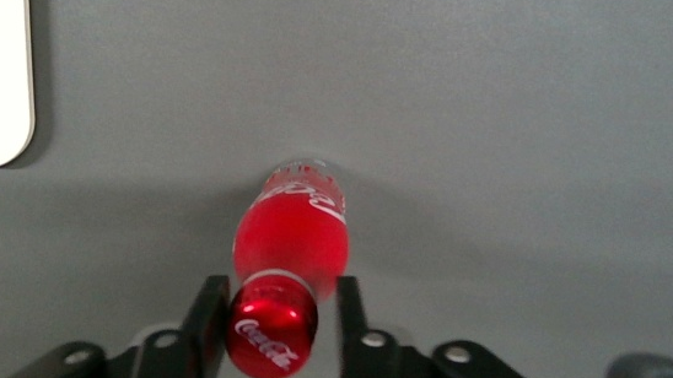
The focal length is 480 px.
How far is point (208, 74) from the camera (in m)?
0.306
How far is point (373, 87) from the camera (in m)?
0.304
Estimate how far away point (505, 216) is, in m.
0.312
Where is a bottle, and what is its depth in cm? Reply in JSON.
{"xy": [292, 236], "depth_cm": 17.3}
